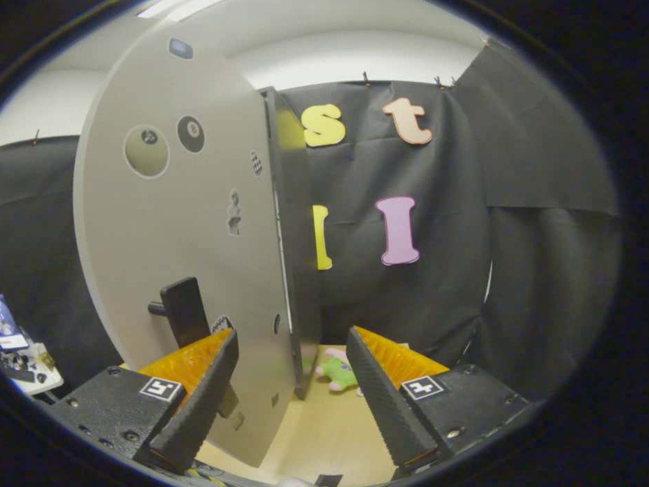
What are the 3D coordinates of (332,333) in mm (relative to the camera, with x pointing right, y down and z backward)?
(50, 464, -955)

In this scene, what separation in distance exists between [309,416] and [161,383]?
1.976 ft

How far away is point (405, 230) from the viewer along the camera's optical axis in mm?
859

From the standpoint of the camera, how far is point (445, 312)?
85.8 centimetres

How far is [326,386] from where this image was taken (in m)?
0.586

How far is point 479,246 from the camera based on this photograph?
809 mm

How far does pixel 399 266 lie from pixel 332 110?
2.650 feet

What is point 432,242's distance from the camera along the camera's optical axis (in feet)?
2.772

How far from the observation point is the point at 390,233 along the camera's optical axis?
0.870 m

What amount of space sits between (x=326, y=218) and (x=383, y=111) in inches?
24.16

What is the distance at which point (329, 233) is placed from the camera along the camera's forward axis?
2.986 ft

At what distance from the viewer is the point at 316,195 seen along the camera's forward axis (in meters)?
0.902

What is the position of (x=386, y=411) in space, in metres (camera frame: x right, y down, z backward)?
(0.032, 0.084, -0.071)

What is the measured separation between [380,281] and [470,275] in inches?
16.21

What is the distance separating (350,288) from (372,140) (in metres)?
0.705

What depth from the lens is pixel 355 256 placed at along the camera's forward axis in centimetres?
90.2

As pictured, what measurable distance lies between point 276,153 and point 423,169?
66.4 centimetres

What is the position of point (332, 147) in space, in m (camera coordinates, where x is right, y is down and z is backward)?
(0.048, -0.454, -0.869)
